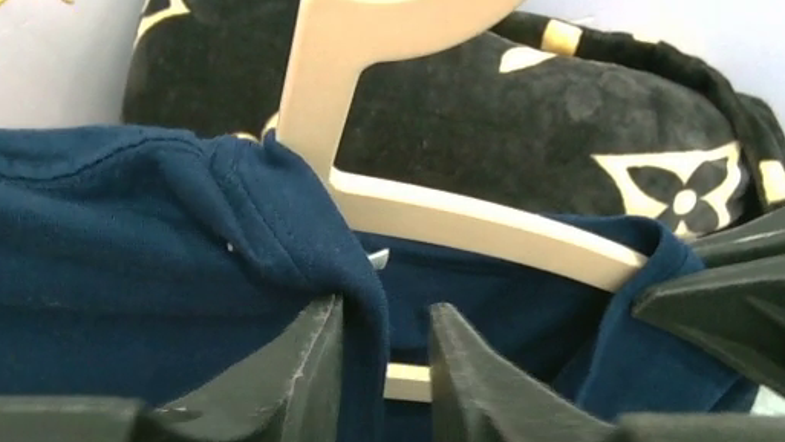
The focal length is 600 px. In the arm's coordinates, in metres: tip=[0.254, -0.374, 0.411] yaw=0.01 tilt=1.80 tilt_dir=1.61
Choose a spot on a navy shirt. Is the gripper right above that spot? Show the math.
Navy shirt: pixel (118, 262)
Where the gripper would land: (384, 312)
Gap right in the image ≈ -0.062 m
Gap up in the image ≈ -0.005 m, after correcting for the viewing angle (in raw pixels, the point is above the landing spot)
Image right, in the arm's axes = (cos(yaw), sin(yaw)) = (cos(0.01), sin(0.01)) = (1.000, 0.010)
Image up, in the arm's axes = (-sin(yaw), cos(yaw)) = (-0.010, 1.000)
Move = gap right · image right + gap up · image up = -0.062 · (1.000, 0.010) + (-0.005) · (-0.010, 1.000) = (-0.062, -0.006) m
Goal = tip + move = (0.254, -0.374) + (-0.062, -0.006) = (0.192, -0.380) m
Length of the move = √((-0.062)² + (-0.006)²) = 0.062 m
Lined up (within 0.02 m)? 0.062 ≥ 0.02, so no
